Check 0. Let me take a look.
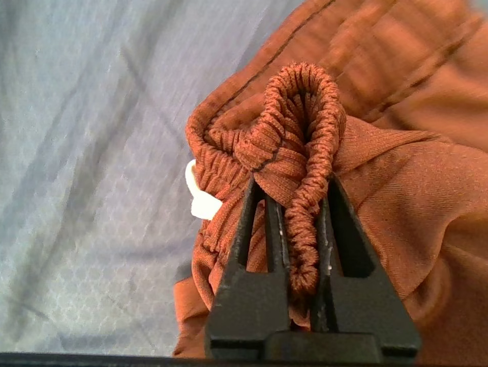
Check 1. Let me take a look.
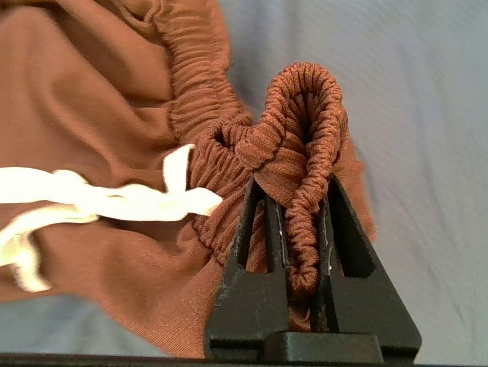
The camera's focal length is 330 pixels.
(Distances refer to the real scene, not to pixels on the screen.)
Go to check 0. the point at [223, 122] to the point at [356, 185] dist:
0.070 metres
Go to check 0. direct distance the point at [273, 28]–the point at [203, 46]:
0.038 metres
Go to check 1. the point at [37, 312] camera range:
0.241 metres
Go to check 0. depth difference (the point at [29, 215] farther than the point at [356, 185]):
0.042 metres
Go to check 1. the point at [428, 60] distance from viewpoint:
0.270 metres
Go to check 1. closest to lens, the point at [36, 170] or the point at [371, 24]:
the point at [36, 170]
